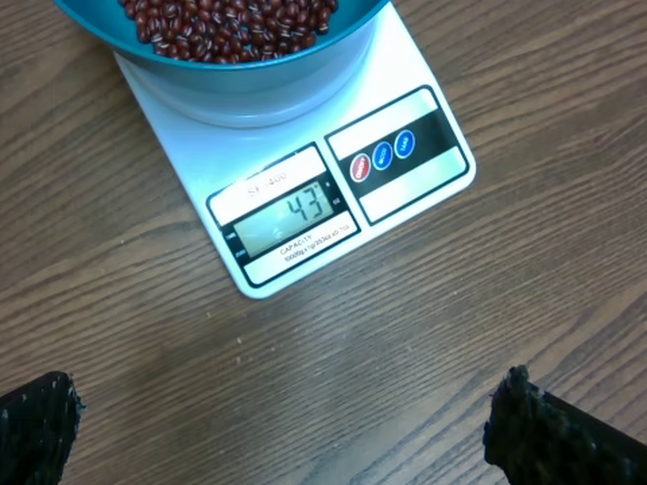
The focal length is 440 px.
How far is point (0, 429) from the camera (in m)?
0.070
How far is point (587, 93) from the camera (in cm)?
27.1
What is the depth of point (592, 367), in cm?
25.7
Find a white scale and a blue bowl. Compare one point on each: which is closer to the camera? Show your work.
White scale: at (312, 160), depth ≈ 23.6 cm
Blue bowl: at (192, 76), depth ≈ 16.5 cm
Compare the depths: 16.5 < 23.6
Answer: blue bowl
